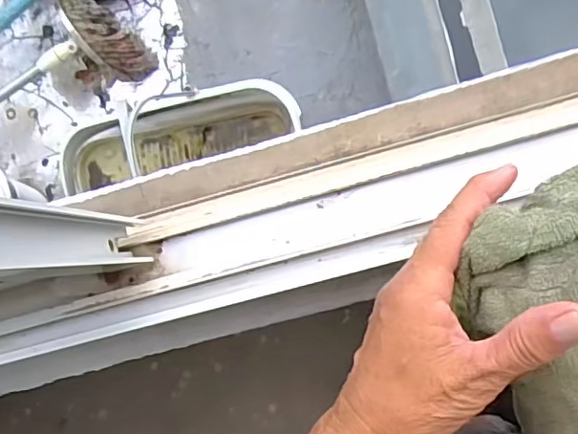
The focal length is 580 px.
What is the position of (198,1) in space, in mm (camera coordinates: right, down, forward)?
(-203, -476, 1352)

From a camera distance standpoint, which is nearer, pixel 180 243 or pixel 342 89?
pixel 180 243

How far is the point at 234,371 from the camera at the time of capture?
4.082 ft

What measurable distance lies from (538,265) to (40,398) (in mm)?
1236

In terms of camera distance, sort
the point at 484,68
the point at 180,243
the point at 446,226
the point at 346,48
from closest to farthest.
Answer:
the point at 446,226, the point at 180,243, the point at 484,68, the point at 346,48

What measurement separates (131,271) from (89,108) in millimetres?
1031

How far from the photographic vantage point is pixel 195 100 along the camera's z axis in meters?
1.222

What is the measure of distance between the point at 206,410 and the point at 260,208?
0.944 m

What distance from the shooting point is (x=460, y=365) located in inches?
10.11

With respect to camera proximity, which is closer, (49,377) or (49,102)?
(49,377)

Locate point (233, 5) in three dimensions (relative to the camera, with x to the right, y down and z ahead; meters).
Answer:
(-0.123, -0.464, 1.341)

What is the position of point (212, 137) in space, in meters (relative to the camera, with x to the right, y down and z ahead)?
(-0.171, -0.174, 1.318)

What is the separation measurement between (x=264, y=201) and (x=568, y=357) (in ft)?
0.747

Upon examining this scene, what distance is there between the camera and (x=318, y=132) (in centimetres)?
46.1

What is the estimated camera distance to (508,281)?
268mm

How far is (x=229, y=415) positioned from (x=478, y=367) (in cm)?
109.0

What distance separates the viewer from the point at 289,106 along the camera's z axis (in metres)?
1.124

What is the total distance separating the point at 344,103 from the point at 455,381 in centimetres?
111.1

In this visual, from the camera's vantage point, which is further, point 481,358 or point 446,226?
point 446,226

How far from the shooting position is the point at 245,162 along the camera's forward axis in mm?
462

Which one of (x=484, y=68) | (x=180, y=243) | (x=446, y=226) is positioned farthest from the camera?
(x=484, y=68)

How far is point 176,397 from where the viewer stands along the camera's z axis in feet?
3.994

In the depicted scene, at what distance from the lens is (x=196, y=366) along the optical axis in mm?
1219
